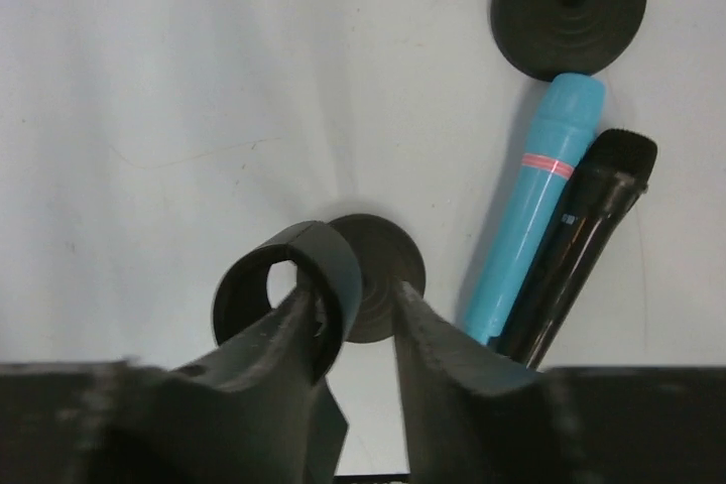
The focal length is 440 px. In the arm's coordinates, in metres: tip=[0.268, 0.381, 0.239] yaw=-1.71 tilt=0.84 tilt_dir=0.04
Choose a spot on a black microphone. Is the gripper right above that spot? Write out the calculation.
Black microphone: pixel (606, 187)
Going straight down, the gripper lands at: (355, 293)
Error right in the picture: about 0.142 m
Error up in the picture: about 0.047 m
Picture right, in the arm's axes = (cos(yaw), sin(yaw)) = (cos(-1.71), sin(-1.71)) = (-0.139, -0.990)
Picture up, in the arm's axes = (-sin(yaw), cos(yaw)) = (0.990, -0.139)
Move = error right * picture right + error up * picture up = 0.142 * (-0.139, -0.990) + 0.047 * (0.990, -0.139) = (0.027, -0.147) m
Target = tip + move = (0.268, 0.381) + (0.027, -0.147) = (0.295, 0.234) m
Length of the move = sqrt(0.027^2 + (-0.147)^2) = 0.149 m
Lined up (within 0.02 m)? 0.149 >= 0.02, so no
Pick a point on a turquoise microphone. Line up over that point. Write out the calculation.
Turquoise microphone: pixel (565, 121)
Going straight down, the gripper lands at: (355, 293)
Error right in the picture: about 0.112 m
Error up in the picture: about 0.093 m
Picture right, in the arm's axes = (cos(yaw), sin(yaw)) = (cos(-1.71), sin(-1.71)) = (-0.139, -0.990)
Picture up, in the arm's axes = (-sin(yaw), cos(yaw)) = (0.990, -0.139)
Move = error right * picture right + error up * picture up = 0.112 * (-0.139, -0.990) + 0.093 * (0.990, -0.139) = (0.077, -0.124) m
Target = tip + move = (0.268, 0.381) + (0.077, -0.124) = (0.345, 0.257) m
Length of the move = sqrt(0.077^2 + (-0.124)^2) = 0.146 m
Lined up before moving (within 0.02 m)? 0.146 >= 0.02, so no
